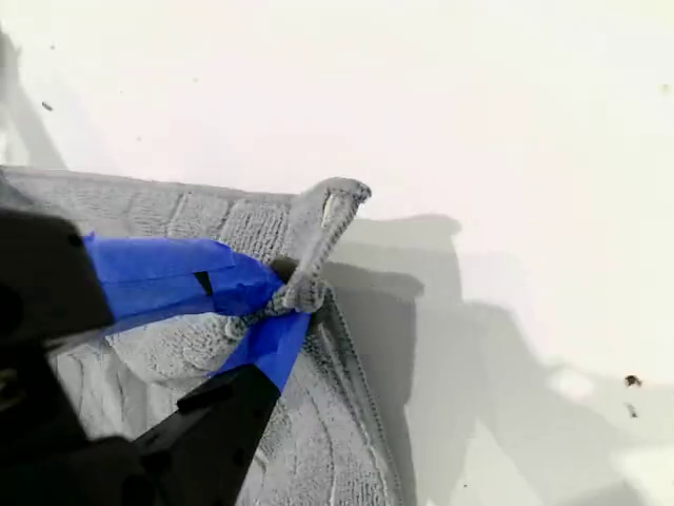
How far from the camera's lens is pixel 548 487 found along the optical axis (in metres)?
0.148

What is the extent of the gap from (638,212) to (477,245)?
45mm

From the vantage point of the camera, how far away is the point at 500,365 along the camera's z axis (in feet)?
0.506

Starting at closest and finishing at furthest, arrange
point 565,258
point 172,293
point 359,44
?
1. point 172,293
2. point 565,258
3. point 359,44

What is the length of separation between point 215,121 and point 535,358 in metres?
0.171

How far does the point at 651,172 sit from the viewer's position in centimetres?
12.9

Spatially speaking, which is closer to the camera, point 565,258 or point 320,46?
point 565,258

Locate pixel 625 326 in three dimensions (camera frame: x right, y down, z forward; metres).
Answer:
(0.080, 0.021, 0.134)

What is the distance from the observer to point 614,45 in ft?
0.433

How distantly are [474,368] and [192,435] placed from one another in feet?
0.346

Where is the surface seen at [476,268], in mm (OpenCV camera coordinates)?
(45, 5, 157)

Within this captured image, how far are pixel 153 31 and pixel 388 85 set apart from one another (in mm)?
147

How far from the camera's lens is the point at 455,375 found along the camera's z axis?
0.534ft

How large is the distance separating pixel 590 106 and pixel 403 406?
0.115 meters

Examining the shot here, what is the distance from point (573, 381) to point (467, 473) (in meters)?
0.049

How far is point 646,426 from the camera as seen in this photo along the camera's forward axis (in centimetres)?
13.3

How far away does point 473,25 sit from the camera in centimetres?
15.4

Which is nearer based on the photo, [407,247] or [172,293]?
[172,293]

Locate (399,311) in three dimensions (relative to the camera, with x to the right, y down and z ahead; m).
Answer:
(0.021, 0.021, 0.173)

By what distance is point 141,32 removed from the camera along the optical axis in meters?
0.254

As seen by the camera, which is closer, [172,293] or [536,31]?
[172,293]

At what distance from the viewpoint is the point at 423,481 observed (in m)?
0.171

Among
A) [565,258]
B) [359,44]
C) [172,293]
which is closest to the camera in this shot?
[172,293]
